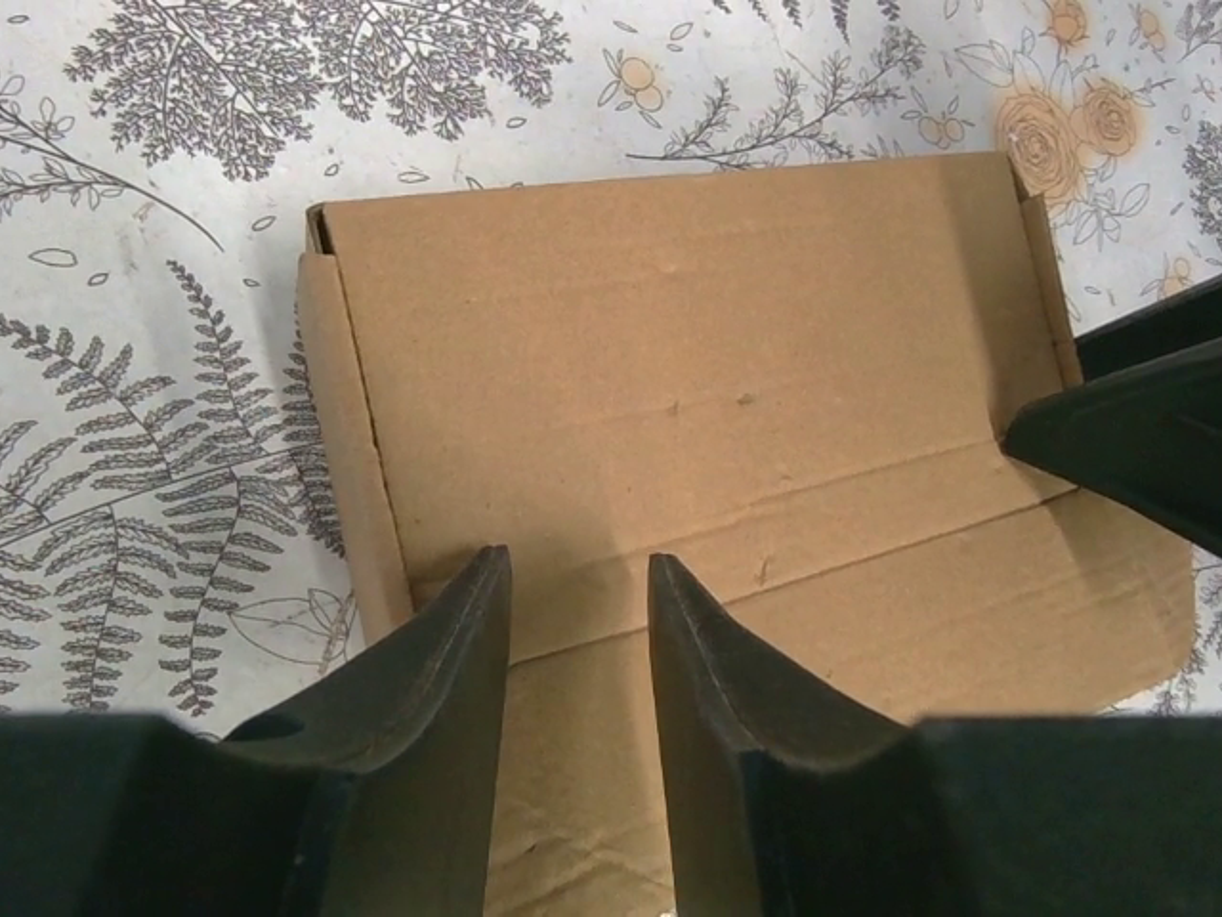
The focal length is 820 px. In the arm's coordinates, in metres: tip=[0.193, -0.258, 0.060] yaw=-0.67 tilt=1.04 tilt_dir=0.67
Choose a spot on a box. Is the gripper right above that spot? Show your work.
Box: pixel (707, 367)
Going straight down, the gripper lands at: (572, 570)
Offset right in the picture ≈ 0.030 m
Offset up in the picture ≈ 0.042 m
Picture right, in the arm's axes = (cos(yaw), sin(yaw)) = (cos(-0.67), sin(-0.67)) = (0.784, -0.621)
Picture up, in the arm's axes = (-sin(yaw), cos(yaw)) = (0.621, 0.784)
Move = offset right × picture right + offset up × picture up = 0.030 × (0.784, -0.621) + 0.042 × (0.621, 0.784) = (0.050, 0.014) m
Target = tip + move = (0.193, -0.258) + (0.050, 0.014) = (0.243, -0.244) m
Distance to move = √(0.050² + 0.014²) = 0.052 m
Lined up (within 0.02 m)? 0.052 ≥ 0.02, so no
